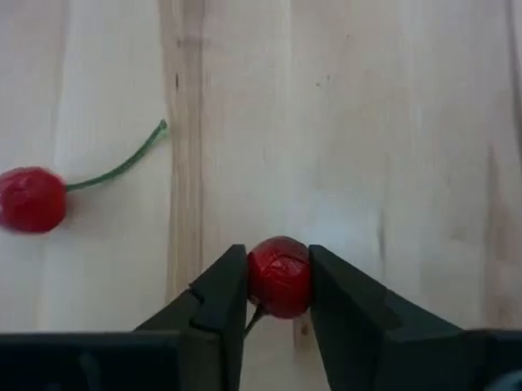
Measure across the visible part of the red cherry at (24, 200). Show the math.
Physical span ≈ 2.0 cm
Endpoints: (24, 167), (24, 231)
Apparent span = 231 − 167 = 64 px
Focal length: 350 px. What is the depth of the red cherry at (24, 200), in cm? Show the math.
Depth = focal length × physical span ÷ apparent span = 350 × 2.0 ÷ 64 = 10.9 cm
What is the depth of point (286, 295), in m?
0.10
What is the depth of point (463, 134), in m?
0.13
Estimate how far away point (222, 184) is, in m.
0.13
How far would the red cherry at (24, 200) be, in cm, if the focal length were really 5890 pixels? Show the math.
Depth = focal length × physical span ÷ apparent span = 5890 × 2.0 ÷ 64 = 184.1 cm
